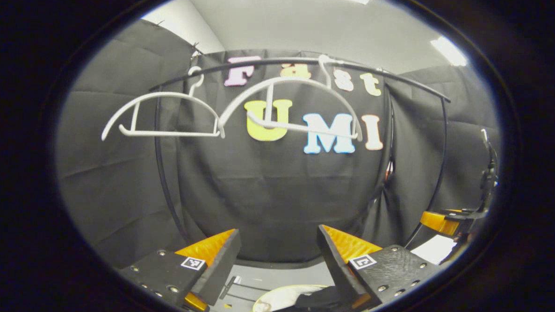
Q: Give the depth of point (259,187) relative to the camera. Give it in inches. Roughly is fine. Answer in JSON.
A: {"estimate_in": 36}
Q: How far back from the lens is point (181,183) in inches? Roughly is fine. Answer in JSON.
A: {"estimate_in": 35}
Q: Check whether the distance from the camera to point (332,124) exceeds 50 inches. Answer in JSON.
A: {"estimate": false}
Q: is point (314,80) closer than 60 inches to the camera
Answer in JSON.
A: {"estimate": true}
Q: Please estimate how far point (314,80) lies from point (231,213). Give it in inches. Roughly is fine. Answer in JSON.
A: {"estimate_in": 47}
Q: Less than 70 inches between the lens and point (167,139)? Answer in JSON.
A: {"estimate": true}
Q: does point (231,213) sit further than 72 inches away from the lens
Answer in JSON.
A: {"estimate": false}
